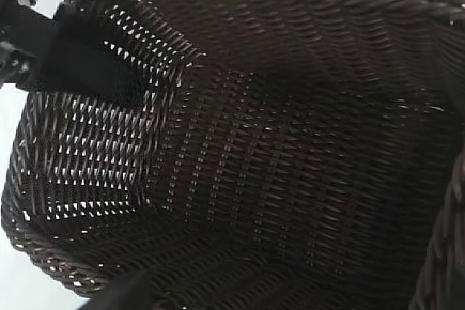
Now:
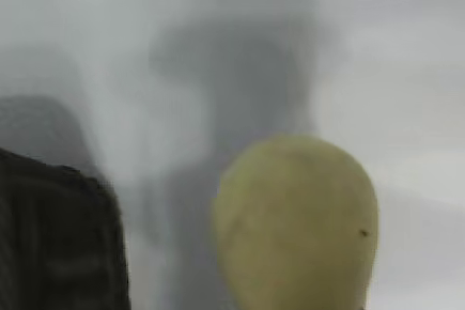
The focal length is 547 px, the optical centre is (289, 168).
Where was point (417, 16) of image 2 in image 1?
out of view
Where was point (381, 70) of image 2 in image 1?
out of view
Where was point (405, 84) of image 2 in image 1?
out of view
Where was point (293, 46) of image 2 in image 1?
out of view
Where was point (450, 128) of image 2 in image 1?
out of view
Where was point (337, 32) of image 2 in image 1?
out of view
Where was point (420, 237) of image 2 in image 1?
out of view
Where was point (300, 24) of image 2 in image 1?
out of view
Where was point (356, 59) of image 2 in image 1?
out of view
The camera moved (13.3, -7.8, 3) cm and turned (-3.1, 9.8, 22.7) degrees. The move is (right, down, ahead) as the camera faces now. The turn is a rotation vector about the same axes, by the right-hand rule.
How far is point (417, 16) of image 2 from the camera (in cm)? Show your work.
Same point in image 1: out of view, so can't triangulate
Estimated depth ~ 25.8 cm
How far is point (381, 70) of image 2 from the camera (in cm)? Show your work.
Same point in image 1: out of view, so can't triangulate
Estimated depth ~ 26.2 cm
